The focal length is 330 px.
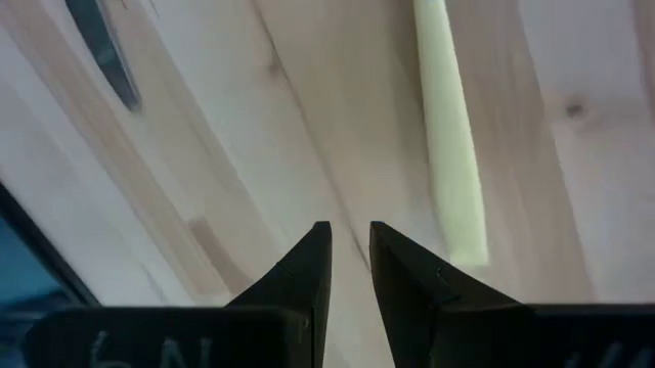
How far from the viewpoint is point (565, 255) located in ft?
0.49

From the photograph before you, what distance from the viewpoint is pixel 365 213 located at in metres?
0.16

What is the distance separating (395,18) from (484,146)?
63 mm

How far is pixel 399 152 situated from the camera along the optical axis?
146 mm

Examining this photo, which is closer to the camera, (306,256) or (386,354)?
(306,256)

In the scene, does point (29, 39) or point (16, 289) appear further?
point (16, 289)

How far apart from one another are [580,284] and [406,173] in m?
0.10

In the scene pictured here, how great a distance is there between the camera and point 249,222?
17.4 cm

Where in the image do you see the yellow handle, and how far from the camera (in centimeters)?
[450, 153], 14.2 centimeters

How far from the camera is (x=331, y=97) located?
0.14 m

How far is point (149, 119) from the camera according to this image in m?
0.16

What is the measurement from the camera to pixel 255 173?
163 mm

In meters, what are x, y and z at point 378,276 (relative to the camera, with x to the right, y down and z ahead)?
(0.015, 0.028, 0.096)

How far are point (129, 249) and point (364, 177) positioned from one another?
0.15 metres

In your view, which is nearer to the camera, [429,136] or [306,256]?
[306,256]

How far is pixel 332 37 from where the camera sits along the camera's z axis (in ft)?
0.44

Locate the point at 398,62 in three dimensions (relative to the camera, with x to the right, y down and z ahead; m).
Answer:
(0.029, -0.047, 0.132)

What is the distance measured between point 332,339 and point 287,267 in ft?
0.47
